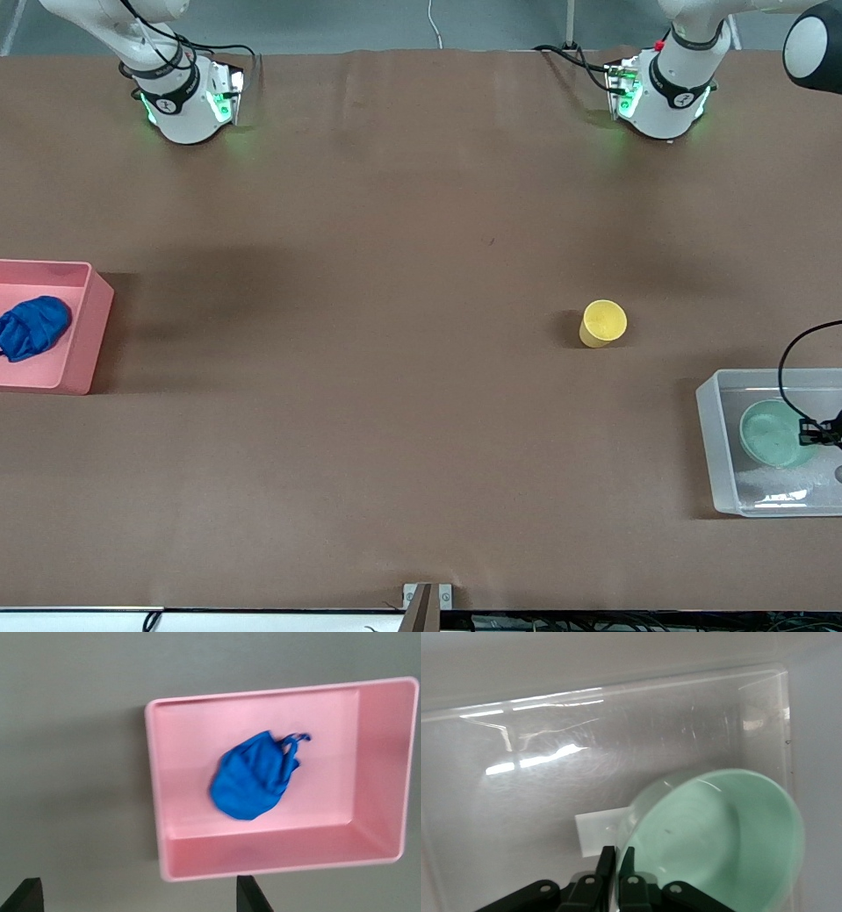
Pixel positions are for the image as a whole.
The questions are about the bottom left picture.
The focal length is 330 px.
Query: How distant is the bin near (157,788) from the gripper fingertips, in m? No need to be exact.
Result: 0.26 m
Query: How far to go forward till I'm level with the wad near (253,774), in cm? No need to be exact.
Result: 32 cm
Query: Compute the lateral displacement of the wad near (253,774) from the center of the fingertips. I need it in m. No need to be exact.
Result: 0.15 m right
